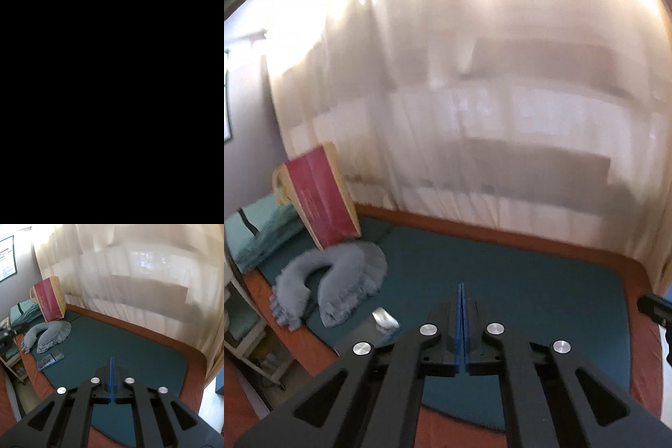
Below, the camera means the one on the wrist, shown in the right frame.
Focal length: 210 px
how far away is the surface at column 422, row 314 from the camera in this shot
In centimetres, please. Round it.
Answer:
46
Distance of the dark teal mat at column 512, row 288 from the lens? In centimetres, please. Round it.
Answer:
50
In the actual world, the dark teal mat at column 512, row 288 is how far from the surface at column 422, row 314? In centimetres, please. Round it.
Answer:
23
